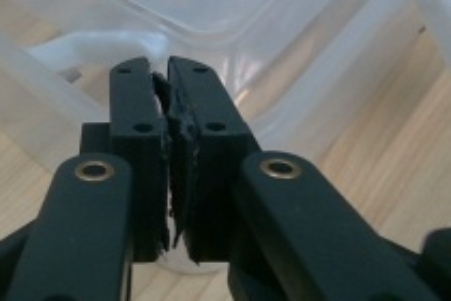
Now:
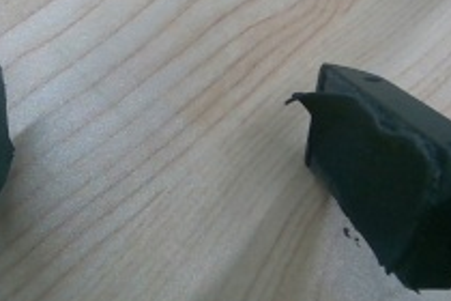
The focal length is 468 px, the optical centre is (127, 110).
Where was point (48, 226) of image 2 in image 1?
out of view
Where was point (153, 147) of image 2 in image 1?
out of view
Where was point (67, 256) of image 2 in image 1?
out of view
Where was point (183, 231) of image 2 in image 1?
out of view
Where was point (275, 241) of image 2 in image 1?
out of view
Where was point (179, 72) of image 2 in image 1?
out of view
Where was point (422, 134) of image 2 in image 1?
on the gripper
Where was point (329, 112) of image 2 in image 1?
on the gripper
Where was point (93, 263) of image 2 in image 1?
out of view
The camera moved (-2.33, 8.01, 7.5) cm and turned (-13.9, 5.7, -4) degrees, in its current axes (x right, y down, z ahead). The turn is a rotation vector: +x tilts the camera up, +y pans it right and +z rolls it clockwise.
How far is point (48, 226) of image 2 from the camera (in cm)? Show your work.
Same point in image 1: out of view, so can't triangulate
Depth by eye ≈ 10.0 cm
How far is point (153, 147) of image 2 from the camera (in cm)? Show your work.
Same point in image 1: out of view, so can't triangulate
Depth by eye ≈ 10.8 cm
